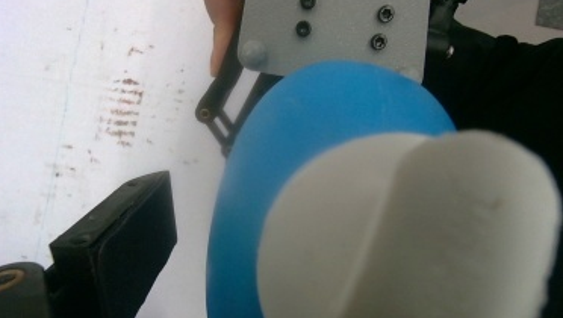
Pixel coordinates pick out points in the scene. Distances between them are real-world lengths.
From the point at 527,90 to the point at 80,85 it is nineteen inches.
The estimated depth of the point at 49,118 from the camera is fourteen inches.
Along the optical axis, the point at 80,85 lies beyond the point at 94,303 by eleven inches.
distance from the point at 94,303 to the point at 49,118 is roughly fourteen inches
